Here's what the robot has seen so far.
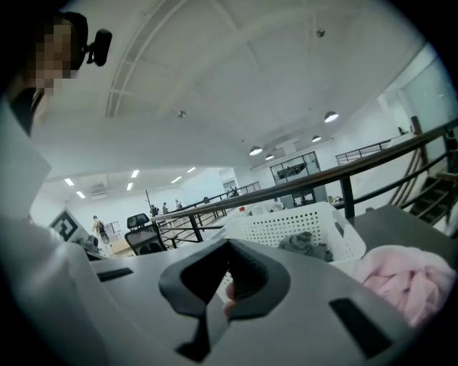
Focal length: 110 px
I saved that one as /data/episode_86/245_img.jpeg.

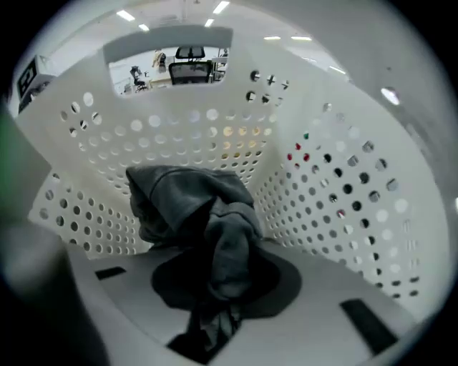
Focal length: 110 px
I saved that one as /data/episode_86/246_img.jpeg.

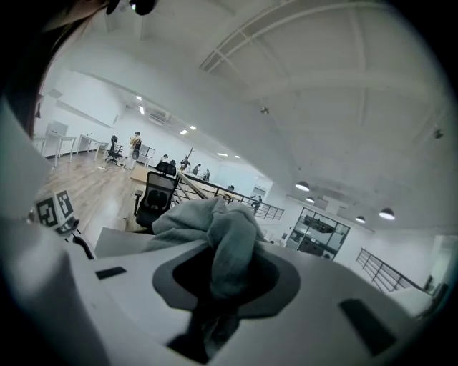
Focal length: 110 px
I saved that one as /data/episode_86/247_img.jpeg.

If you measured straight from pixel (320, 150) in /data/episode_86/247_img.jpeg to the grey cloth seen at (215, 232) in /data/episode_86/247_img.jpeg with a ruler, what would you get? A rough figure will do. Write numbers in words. four hundred seven centimetres
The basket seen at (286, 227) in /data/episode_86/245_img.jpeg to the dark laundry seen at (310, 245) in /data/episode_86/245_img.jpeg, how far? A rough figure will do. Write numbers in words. ten centimetres
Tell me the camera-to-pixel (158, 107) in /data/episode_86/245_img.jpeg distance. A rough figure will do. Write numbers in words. two hundred three centimetres
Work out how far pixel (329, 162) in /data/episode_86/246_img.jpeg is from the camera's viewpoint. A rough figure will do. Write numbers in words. eight centimetres
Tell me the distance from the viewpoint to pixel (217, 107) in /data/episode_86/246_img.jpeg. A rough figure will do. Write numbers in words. seven centimetres
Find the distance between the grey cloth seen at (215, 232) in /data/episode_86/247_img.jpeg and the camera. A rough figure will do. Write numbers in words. nine centimetres
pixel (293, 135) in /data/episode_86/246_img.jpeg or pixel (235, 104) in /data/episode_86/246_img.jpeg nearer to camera pixel (235, 104) in /data/episode_86/246_img.jpeg
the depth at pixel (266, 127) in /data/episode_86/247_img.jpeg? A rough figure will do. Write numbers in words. two hundred ninety-seven centimetres
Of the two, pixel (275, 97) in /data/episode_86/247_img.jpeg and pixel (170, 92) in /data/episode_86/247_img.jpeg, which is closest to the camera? pixel (170, 92) in /data/episode_86/247_img.jpeg
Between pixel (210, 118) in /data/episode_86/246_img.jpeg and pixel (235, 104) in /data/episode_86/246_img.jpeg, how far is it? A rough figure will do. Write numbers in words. two centimetres
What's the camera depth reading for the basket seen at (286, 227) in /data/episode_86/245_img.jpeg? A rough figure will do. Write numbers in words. thirty-four centimetres
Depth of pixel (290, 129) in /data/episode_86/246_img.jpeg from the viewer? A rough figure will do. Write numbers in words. ten centimetres
